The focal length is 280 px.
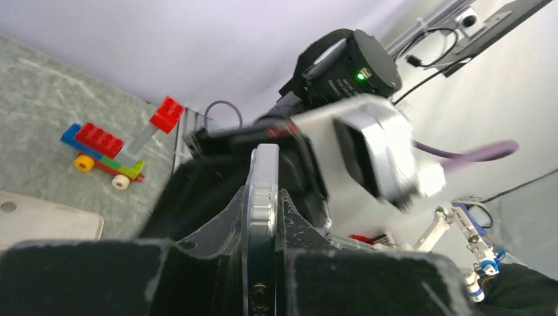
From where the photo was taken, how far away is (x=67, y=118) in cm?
51.4

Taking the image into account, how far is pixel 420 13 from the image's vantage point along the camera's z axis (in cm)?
67.5

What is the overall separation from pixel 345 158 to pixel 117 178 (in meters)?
0.46

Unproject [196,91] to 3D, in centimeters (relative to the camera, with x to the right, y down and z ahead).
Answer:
(-20.9, -17.5, 72.5)

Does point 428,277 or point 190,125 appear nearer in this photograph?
point 428,277

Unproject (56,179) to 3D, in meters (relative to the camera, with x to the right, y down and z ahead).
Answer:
(-0.353, 0.031, 0.448)

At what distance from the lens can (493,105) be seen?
1195 mm

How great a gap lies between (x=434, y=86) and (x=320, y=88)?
101.8 centimetres

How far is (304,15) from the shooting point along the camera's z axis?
620 mm

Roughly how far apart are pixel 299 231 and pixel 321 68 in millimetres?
165

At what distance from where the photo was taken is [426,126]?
1.24m

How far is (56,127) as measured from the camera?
49.1 centimetres

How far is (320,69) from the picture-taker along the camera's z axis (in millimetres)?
221

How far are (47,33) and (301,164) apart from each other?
67.4 cm

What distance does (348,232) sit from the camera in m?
2.12

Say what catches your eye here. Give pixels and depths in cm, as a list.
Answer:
- brick toy car [108,155]: 47.4 cm

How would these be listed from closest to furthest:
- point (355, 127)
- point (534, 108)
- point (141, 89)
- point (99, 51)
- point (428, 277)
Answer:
point (428, 277) → point (355, 127) → point (99, 51) → point (141, 89) → point (534, 108)

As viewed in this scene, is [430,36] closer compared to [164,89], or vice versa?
[430,36]
